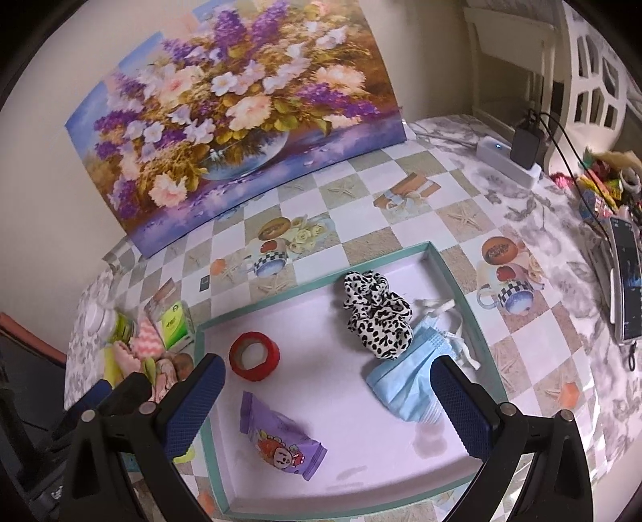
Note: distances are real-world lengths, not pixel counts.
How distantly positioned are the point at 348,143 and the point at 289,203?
149 millimetres

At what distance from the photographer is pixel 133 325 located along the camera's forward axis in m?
0.341

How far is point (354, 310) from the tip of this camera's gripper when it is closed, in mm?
108

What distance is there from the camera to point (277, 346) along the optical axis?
265 mm

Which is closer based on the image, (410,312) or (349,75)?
(410,312)

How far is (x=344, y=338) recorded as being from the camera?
0.819 feet

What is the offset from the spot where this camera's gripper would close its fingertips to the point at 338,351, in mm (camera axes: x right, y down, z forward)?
(12, 33, 116)

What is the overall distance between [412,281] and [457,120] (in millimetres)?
423

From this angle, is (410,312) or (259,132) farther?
(259,132)

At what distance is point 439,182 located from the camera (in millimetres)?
317

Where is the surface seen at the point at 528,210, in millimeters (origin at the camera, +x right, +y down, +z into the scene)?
(292, -104, 254)

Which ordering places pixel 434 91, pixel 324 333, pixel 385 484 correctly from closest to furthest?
pixel 385 484
pixel 324 333
pixel 434 91

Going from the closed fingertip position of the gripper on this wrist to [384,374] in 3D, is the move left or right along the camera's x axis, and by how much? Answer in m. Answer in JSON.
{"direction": "right", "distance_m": 0.051}

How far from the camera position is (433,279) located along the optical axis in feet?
0.826

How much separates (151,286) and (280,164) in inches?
13.40

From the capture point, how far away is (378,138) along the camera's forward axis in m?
0.377

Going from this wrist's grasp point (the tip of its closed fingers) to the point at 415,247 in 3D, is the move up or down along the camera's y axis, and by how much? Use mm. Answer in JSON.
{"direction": "up", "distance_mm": 74}

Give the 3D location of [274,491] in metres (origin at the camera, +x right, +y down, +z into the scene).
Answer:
(-0.053, 0.216, 0.185)

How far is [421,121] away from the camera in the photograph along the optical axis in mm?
414

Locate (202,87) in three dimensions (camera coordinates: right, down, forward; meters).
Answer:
(-0.199, -0.317, 0.269)

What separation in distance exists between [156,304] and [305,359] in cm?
31.2

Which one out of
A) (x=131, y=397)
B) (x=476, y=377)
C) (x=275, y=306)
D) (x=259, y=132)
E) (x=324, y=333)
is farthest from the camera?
(x=259, y=132)

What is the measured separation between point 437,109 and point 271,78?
1.217 feet

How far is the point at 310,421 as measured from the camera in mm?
216

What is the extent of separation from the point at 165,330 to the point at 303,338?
8.33 inches

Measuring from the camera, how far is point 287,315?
0.281m

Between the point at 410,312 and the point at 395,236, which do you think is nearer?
the point at 410,312
